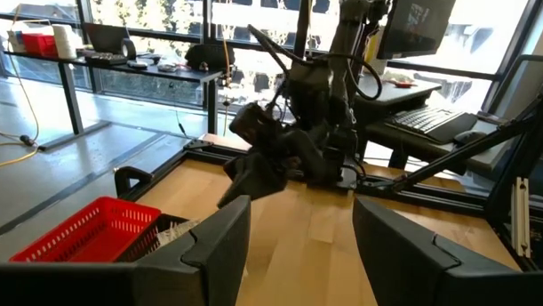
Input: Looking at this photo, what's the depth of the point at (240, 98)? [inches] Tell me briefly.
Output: Seen from the camera, the point at (240, 98) lies at a depth of 131.2 inches.
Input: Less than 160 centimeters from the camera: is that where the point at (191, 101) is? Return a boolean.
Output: false
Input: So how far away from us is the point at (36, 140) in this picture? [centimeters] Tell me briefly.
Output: The distance between the lens and the point at (36, 140) is 247.2 centimeters.
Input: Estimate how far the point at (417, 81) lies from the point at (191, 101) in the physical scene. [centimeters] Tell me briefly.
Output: The point at (191, 101) and the point at (417, 81) are 267.4 centimeters apart.
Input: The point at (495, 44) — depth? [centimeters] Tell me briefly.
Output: The point at (495, 44) lies at roughly 281.2 centimeters from the camera.
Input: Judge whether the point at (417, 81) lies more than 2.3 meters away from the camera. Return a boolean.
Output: false
